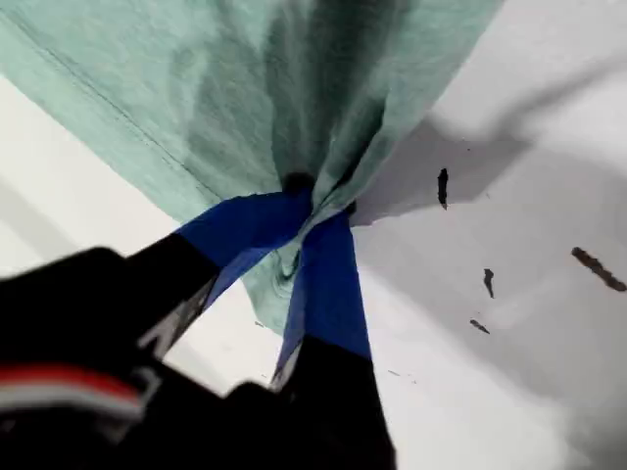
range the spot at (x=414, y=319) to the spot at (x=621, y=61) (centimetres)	9.4
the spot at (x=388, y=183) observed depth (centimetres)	12.7
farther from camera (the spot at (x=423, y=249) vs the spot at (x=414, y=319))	spot at (x=414, y=319)
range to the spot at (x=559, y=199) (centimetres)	11.3
